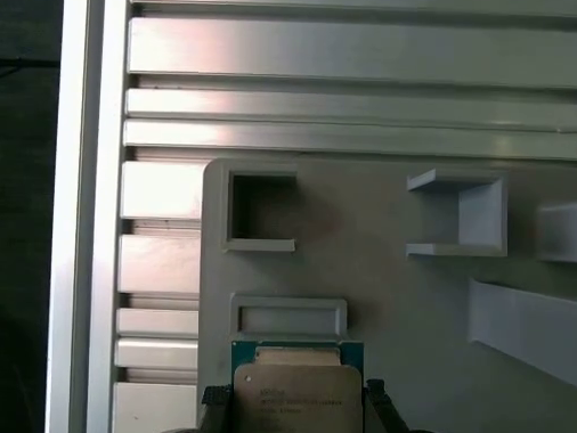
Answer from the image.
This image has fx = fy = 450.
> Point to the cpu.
(297, 418)
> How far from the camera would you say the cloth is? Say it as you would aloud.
Not in this picture.
